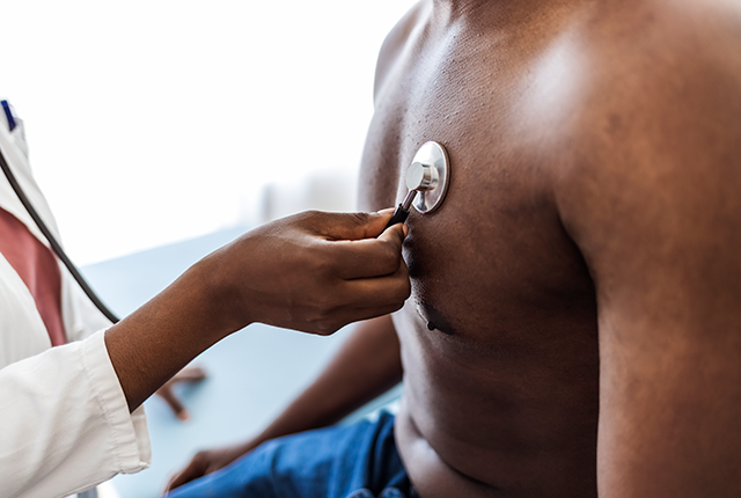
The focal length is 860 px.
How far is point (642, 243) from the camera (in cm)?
42.7
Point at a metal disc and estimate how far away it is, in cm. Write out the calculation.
Pixel: (444, 174)
Edge pixels: (430, 212), (435, 141)
Apparent size = √((435 - 430)² + (212 - 141)²) = 71 px
Real size ≈ 4.4 cm
Distance = focal length · real size / apparent size = 860 · 4.4 / 71 = 53.3 cm
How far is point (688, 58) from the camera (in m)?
0.432
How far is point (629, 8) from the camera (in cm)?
45.7
